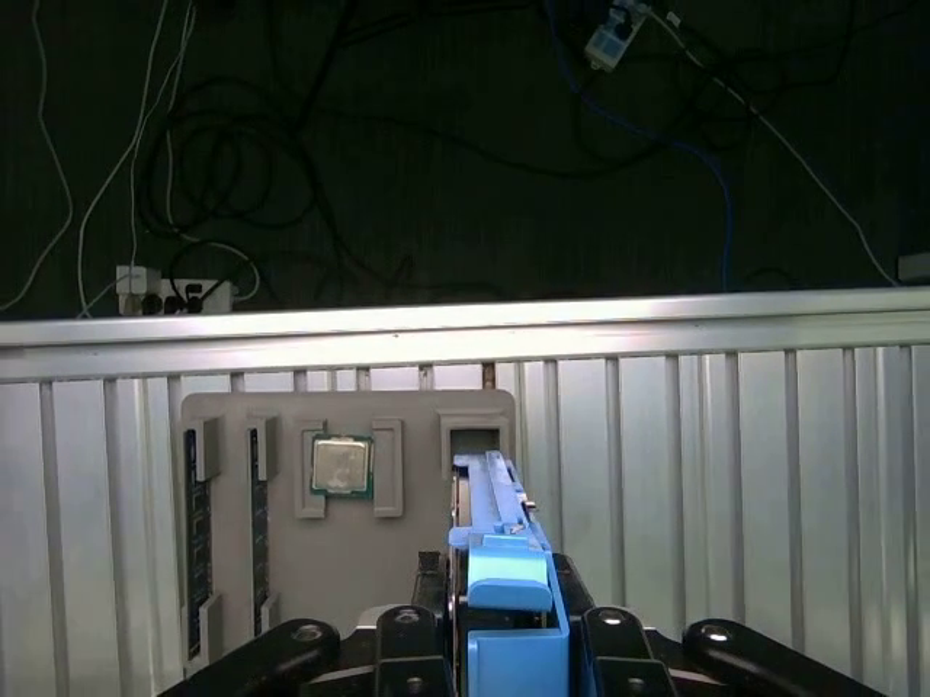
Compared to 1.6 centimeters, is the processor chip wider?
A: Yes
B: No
A
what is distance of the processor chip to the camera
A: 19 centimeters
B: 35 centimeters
B
